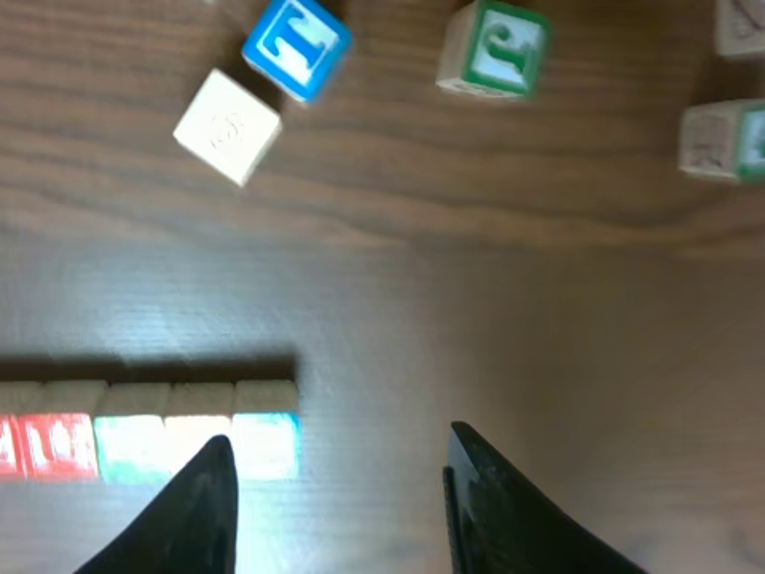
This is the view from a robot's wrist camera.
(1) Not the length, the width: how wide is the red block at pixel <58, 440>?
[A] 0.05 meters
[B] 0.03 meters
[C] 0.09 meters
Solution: B
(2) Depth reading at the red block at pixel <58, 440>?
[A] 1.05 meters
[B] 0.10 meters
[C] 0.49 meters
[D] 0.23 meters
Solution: D
